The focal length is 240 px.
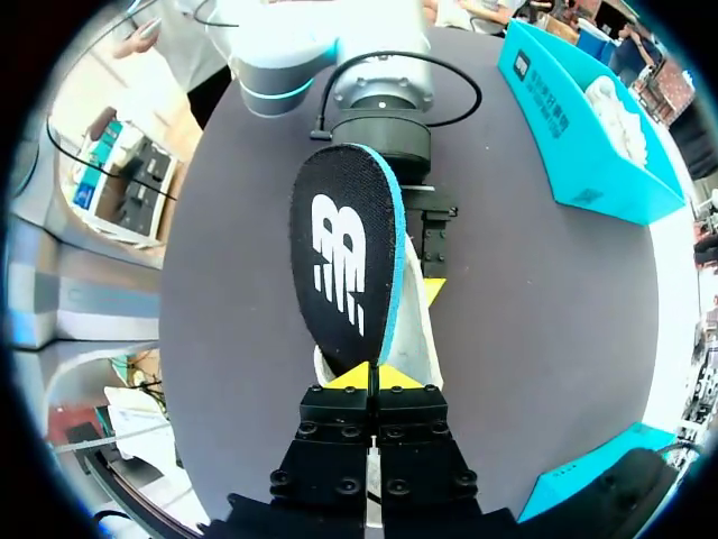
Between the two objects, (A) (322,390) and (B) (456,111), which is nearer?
(A) (322,390)

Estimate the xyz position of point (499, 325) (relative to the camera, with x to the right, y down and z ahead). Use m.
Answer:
(0.143, 0.056, 0.239)

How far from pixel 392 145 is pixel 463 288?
0.596 ft

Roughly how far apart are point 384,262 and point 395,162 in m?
0.065

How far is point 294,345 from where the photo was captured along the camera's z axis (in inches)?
10.15

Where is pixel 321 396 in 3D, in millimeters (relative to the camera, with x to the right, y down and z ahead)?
(-21, 47, 81)

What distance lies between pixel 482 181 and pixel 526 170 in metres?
0.084

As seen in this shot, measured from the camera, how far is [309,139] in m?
0.302

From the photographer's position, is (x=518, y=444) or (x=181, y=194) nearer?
(x=518, y=444)

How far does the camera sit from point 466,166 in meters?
0.272

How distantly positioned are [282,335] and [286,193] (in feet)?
0.603

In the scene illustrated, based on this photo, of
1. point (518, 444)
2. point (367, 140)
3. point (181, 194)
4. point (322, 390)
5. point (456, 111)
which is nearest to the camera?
point (322, 390)

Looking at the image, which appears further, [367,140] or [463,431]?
[463,431]

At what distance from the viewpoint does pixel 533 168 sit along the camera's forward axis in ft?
0.864

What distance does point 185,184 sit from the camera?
322 mm

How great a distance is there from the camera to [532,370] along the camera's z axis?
22.5 centimetres

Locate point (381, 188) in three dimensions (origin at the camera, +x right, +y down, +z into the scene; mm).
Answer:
(3, -37, 95)

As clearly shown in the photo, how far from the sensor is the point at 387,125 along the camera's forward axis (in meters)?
0.115

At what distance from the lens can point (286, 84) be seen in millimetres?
189

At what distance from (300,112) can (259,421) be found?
477 millimetres

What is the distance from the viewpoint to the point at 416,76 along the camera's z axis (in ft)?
0.466

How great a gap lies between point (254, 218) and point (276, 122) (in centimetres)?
18.5

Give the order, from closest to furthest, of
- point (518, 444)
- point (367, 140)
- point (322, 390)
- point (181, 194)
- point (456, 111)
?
point (322, 390) → point (367, 140) → point (518, 444) → point (456, 111) → point (181, 194)
